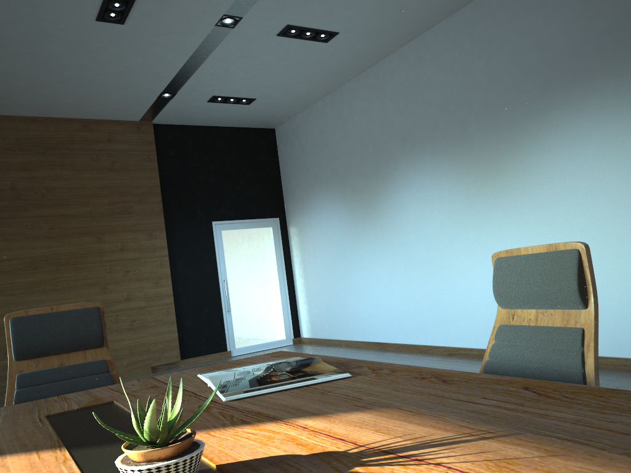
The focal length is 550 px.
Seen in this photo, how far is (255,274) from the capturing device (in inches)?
355

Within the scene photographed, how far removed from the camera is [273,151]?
9.36 meters

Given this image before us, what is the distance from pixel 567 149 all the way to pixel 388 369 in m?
4.01

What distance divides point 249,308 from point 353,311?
189 centimetres

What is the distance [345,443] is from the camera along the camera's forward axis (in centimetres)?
102

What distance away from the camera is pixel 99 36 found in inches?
212

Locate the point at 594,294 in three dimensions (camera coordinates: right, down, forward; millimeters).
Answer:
(827, 96, 1619)

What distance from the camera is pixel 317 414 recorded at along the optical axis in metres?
1.26

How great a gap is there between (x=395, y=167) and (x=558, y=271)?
5.33m

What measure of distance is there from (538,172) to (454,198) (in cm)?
108

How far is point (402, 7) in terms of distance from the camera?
5552 mm

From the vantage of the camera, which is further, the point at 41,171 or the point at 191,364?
the point at 191,364

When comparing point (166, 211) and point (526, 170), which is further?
point (166, 211)

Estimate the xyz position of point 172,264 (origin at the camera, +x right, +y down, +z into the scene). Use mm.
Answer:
(-2163, 43, 8277)

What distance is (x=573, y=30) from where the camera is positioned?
4739 mm

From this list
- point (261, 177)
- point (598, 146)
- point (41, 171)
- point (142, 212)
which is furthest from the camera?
point (261, 177)

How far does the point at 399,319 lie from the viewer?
23.2ft

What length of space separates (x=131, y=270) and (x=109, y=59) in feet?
10.0

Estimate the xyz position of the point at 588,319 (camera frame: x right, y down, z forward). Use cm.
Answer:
(81, 17, 162)

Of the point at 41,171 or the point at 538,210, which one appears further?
the point at 41,171

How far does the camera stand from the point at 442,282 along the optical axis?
6.36m

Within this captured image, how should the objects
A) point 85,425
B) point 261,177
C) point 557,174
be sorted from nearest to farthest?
1. point 85,425
2. point 557,174
3. point 261,177

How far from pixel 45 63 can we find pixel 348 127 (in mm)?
3805
